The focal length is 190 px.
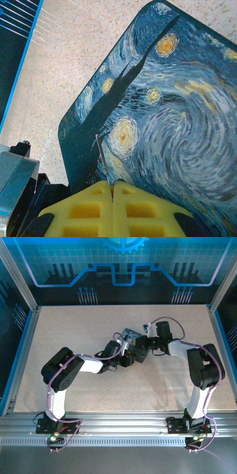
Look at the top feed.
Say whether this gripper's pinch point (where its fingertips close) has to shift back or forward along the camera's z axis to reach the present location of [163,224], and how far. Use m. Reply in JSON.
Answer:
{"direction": "back", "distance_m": 0.034}

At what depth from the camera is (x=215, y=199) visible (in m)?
0.072

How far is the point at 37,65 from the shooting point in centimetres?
48.6

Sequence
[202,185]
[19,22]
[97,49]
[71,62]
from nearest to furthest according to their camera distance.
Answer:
[202,185]
[97,49]
[71,62]
[19,22]

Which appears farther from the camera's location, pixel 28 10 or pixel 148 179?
pixel 28 10

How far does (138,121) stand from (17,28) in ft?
2.279

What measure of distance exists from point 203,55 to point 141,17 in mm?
51

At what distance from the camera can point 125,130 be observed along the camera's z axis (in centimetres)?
11.3

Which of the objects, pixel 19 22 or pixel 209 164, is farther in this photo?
pixel 19 22

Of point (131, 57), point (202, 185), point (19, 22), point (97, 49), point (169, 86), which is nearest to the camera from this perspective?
point (202, 185)

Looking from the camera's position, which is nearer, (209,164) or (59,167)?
(209,164)

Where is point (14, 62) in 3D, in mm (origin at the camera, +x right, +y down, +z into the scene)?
(-357, -193, 649)

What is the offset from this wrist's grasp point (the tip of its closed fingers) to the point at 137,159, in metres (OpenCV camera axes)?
(0.013, -0.014, 0.010)

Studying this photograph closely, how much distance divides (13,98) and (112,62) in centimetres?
54.8

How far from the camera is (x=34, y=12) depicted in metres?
0.645

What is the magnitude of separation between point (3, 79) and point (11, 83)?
2.8cm

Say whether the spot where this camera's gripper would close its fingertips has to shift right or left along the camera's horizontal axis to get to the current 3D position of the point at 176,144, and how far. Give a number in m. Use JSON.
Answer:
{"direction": "right", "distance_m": 0.029}

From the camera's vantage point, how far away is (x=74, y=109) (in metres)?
0.157

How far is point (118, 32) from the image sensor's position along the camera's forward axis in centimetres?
26.6

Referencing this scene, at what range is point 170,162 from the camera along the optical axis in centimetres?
8.8

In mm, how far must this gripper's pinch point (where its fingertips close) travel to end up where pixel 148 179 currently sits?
18

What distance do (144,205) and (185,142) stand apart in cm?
3.3

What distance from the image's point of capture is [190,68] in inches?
3.57

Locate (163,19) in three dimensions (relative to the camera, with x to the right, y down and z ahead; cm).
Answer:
(2.4, -5.4, 10.6)

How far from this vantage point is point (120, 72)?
12.4 centimetres

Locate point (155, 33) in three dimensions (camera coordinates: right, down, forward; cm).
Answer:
(2.1, -4.7, 10.9)

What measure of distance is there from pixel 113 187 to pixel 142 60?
7.2 cm
